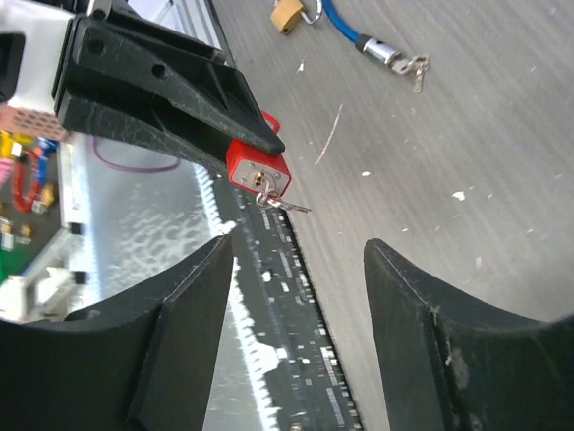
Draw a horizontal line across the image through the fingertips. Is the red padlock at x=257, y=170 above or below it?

above

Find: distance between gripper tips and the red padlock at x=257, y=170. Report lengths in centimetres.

roughly 7.2 centimetres

